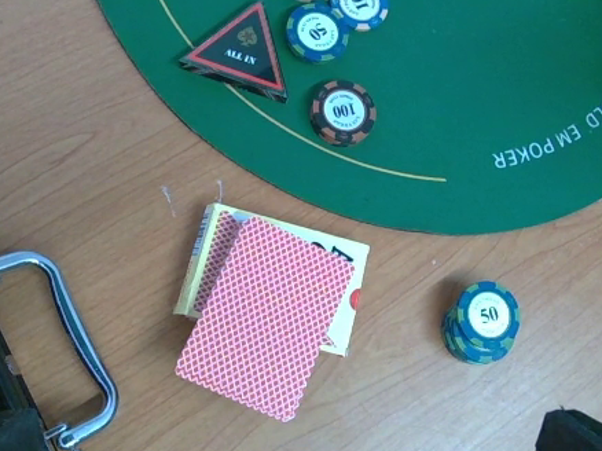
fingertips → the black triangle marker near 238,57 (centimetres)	28
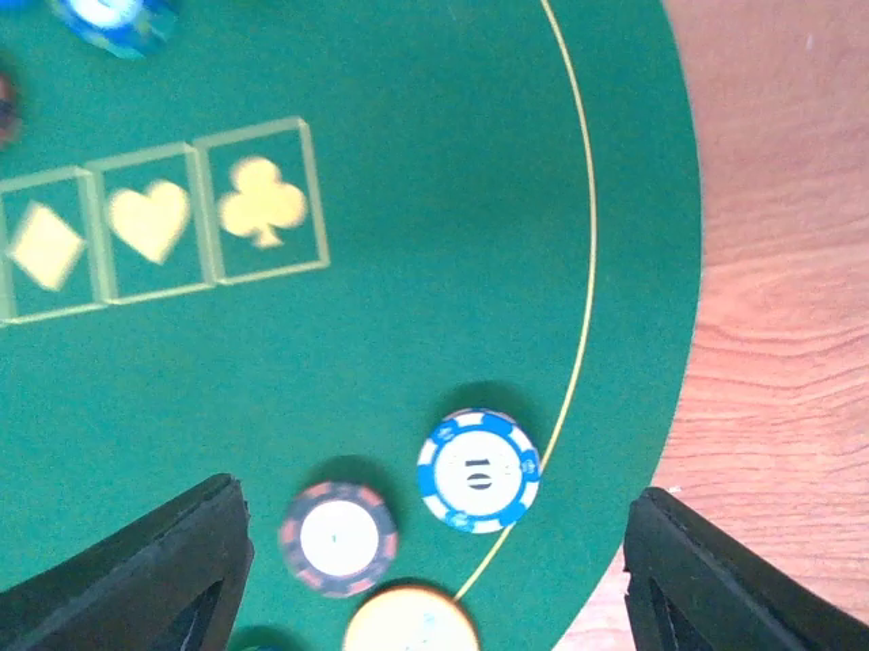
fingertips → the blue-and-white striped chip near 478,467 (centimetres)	8
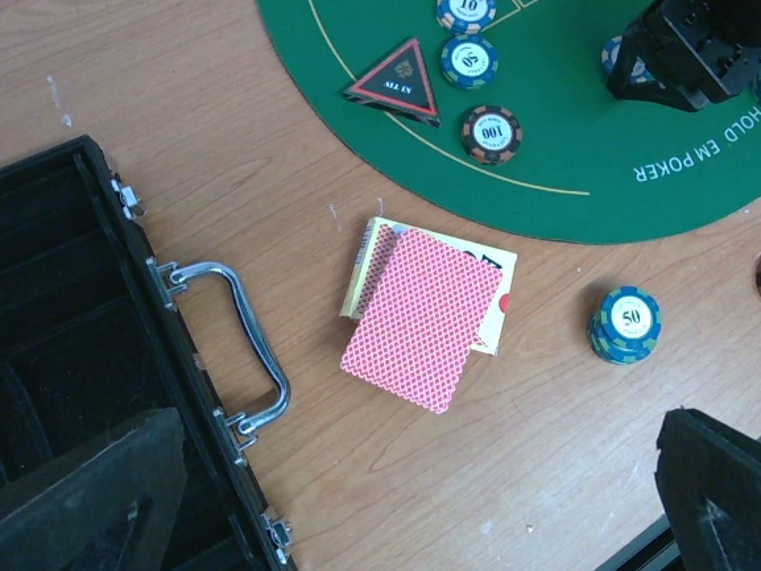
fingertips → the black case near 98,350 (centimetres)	27
